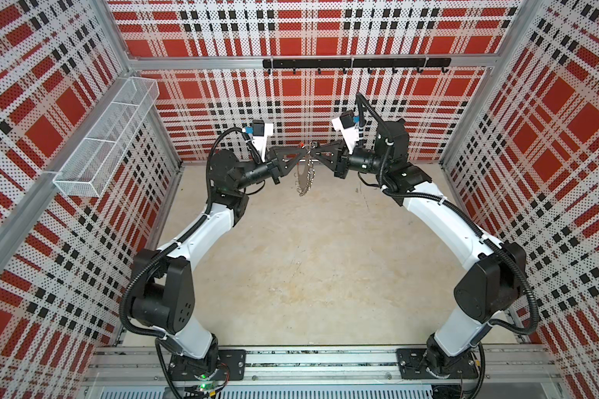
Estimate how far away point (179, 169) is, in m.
1.263
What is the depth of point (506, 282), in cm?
48.1
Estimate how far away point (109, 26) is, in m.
0.826
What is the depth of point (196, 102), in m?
1.065
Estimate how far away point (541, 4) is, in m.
0.779
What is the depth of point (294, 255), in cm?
96.4
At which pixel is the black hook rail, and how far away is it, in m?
(421, 63), 0.910 m
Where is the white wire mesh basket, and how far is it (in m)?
(88, 172), 0.698 m
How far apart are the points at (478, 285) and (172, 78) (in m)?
1.055
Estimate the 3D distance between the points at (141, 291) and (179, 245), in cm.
9.0
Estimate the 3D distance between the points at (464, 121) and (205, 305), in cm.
113.7
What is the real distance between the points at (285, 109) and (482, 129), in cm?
73.5
